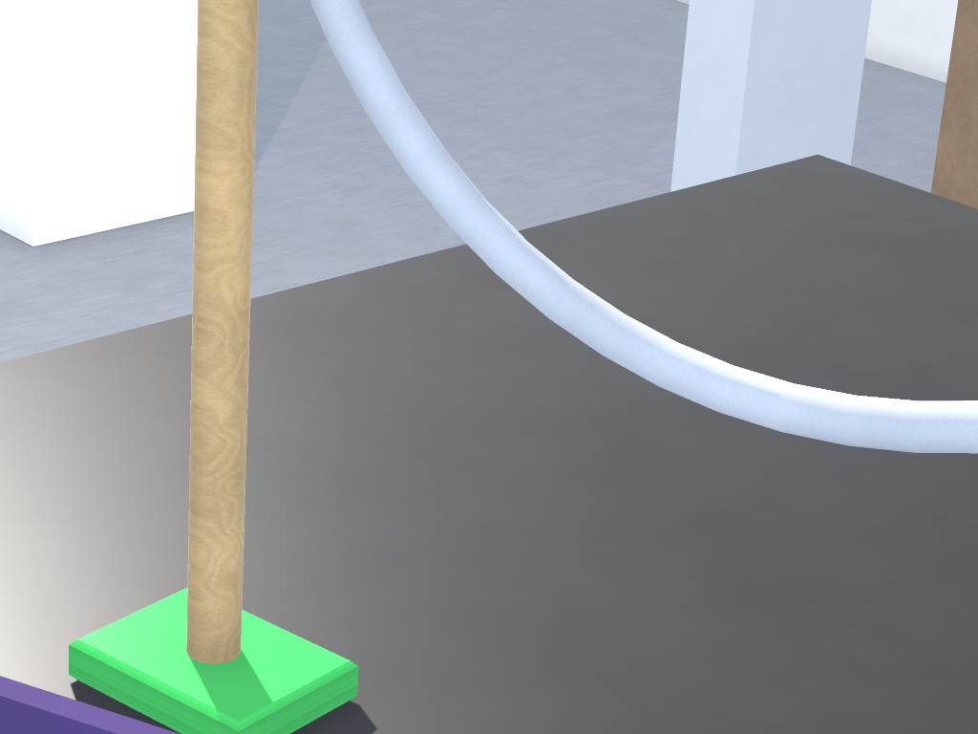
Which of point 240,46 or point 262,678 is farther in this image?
point 262,678

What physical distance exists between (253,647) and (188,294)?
218.5 cm

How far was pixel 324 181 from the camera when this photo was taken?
336.5cm

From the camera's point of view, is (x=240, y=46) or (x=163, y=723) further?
(x=163, y=723)

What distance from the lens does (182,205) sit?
10.447 ft

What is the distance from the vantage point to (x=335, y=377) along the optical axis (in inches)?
40.00

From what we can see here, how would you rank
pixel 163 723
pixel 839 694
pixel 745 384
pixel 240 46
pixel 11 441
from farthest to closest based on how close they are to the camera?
pixel 11 441 → pixel 839 694 → pixel 163 723 → pixel 240 46 → pixel 745 384

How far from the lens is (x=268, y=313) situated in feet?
3.539

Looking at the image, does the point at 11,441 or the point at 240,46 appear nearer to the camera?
the point at 240,46

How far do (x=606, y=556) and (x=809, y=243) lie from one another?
1.254 feet

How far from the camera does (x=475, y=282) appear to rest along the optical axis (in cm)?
113.2

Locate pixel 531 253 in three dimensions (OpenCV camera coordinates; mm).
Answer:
(11, -30, 637)

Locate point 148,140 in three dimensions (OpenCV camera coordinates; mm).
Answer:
(-444, -296, 3109)

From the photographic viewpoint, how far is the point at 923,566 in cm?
88.7

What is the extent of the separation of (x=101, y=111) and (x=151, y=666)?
7.737ft

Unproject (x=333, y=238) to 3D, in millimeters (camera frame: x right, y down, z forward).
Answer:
(-205, -170, 3148)

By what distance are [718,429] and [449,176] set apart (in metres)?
0.369

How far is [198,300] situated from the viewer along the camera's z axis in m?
0.713

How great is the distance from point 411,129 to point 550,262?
54mm

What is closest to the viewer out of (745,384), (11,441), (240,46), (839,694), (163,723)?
(745,384)

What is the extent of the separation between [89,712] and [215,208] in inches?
8.31

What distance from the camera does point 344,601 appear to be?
833 mm

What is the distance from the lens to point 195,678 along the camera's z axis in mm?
749
